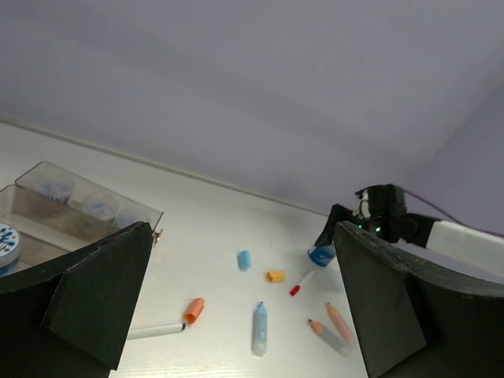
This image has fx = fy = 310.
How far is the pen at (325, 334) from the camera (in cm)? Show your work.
True size ≈ 9.6 cm
Edge pixels: (308, 321), (346, 351)
Size in pixels = √((346 − 308)² + (351 − 321)²) = 48 px
Distance = focal length × true size ÷ size in pixels = 310 × 9.6 ÷ 48 = 62.0 cm
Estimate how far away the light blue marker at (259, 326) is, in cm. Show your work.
True size ≈ 9.8 cm
Edge pixels: (259, 303), (259, 356)
Size in pixels = 356 − 303 = 53 px
Distance = focal length × true size ÷ size in pixels = 310 × 9.8 ÷ 53 = 57.3 cm
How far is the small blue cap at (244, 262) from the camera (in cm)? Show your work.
True size ≈ 4.3 cm
Edge pixels: (244, 250), (244, 270)
Size in pixels = 270 − 250 = 20 px
Distance = focal length × true size ÷ size in pixels = 310 × 4.3 ÷ 20 = 66.7 cm
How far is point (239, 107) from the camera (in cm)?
77.3
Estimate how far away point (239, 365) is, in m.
0.49
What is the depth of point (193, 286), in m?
0.57
